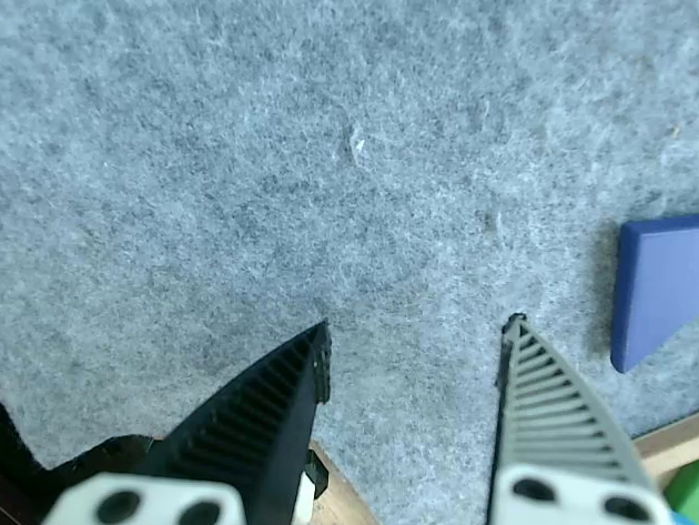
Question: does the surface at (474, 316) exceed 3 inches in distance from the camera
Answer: Yes.

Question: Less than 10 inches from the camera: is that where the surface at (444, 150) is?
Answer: Yes.

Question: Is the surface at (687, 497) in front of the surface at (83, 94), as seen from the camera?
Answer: No.

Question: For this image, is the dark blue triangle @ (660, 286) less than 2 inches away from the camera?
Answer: No.

